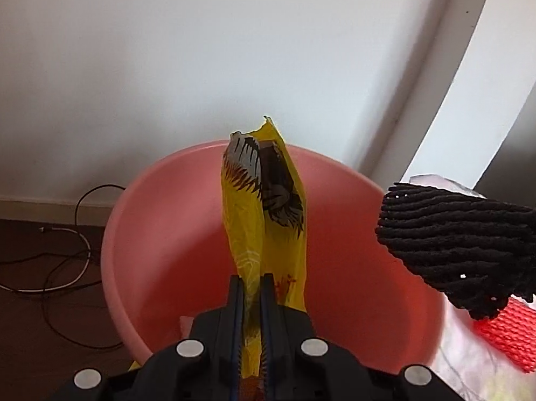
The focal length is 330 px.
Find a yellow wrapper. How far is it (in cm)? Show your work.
Location: (262, 187)
Edge pixels: (230, 250), (305, 242)
Apparent span = √((305 - 230)² + (250 - 242)²) = 75 px
Actual span ≈ 3.0 cm
Distance from the camera = focal length × actual span / apparent span = 330 × 3.0 / 75 = 13.2 cm
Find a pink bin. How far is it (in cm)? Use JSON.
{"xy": [166, 258], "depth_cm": 27.1}
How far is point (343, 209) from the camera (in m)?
0.283
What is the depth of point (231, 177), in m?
0.129
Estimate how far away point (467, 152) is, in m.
0.674
